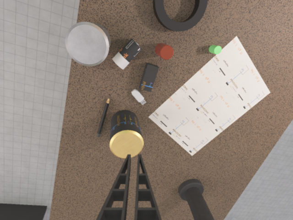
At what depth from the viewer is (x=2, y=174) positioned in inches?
49.06

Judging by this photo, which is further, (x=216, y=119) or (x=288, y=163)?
(x=288, y=163)

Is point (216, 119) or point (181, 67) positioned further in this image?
point (216, 119)

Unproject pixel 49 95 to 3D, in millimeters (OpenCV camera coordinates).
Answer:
(-586, -90, 1067)

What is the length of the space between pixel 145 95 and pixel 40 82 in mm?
844

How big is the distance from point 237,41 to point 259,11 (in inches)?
3.01

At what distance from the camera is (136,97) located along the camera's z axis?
1.461ft

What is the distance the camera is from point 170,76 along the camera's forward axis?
44.7cm

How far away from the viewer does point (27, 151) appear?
1202 millimetres

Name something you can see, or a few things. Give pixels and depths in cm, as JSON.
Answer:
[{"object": "box", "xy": [148, 77], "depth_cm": 41.6}, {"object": "cylinder", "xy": [164, 50], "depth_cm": 36.4}, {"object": "plug", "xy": [138, 96], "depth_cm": 44.6}, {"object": "can", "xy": [87, 43], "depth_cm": 27.4}, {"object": "battery", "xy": [127, 54], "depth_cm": 37.6}, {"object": "pen", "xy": [103, 117], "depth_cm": 45.6}]

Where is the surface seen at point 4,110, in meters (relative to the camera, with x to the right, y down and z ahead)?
(-0.853, 0.004, 1.063)

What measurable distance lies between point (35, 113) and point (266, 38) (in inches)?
47.56

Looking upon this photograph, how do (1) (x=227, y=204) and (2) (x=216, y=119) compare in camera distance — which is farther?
(1) (x=227, y=204)

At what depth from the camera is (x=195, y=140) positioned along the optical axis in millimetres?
547

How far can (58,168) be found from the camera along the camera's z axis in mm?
510

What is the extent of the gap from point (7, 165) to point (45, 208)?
0.474 m

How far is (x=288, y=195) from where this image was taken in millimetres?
1936

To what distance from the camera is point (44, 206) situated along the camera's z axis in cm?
141.8
